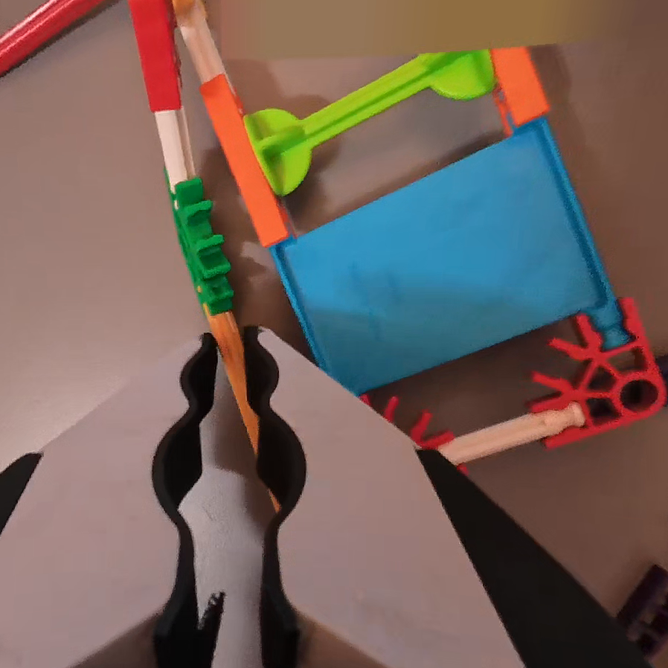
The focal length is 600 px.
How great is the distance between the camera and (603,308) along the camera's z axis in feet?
0.44

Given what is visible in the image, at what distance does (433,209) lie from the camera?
134 millimetres

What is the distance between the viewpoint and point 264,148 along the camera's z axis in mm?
133

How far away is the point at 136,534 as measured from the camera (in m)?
0.07

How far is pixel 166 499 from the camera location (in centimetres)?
8.3

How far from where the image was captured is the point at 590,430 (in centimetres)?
13.9

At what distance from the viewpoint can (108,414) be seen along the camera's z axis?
9.7 centimetres
